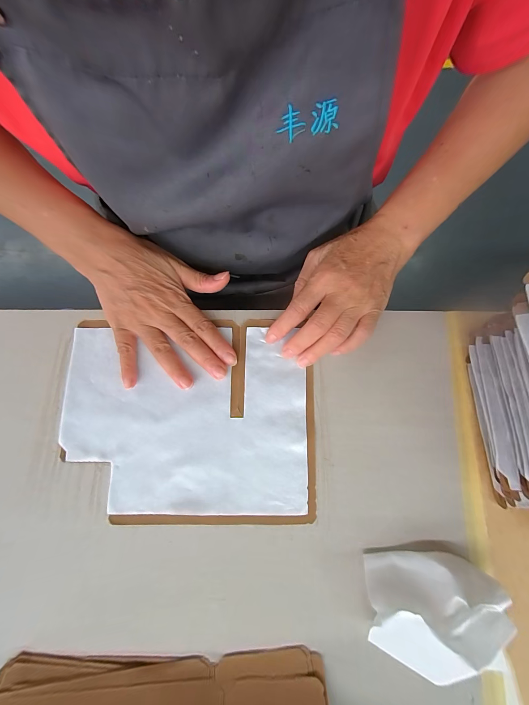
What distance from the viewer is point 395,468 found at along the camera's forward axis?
261mm

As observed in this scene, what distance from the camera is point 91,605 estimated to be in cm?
24.4

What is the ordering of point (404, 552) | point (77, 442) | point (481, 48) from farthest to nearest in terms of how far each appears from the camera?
point (77, 442) → point (404, 552) → point (481, 48)

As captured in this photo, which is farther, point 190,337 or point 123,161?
point 190,337

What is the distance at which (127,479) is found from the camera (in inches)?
10.29

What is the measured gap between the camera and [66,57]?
5.75 inches

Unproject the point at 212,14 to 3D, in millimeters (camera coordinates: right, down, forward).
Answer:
(-23, -148, 121)

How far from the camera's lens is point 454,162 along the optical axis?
24.3 centimetres

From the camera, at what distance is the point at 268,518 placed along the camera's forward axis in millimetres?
255

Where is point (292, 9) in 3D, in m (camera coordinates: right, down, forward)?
(0.013, -0.165, 0.133)

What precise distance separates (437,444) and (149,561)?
28.8cm

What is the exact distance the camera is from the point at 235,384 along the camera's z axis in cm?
28.0

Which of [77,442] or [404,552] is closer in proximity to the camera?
[404,552]

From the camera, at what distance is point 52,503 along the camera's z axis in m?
0.26

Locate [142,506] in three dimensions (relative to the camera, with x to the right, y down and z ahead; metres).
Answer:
(-0.113, 0.143, 0.256)

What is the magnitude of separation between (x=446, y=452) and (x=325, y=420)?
0.378 ft

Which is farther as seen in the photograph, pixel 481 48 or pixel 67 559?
pixel 67 559

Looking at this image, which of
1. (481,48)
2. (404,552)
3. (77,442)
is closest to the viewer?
(481,48)

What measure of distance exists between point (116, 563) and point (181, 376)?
178 millimetres

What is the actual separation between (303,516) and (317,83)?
321 mm

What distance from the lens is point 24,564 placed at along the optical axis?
9.76 inches

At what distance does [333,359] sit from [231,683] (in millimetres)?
283

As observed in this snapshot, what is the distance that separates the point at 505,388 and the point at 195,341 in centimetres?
27.9
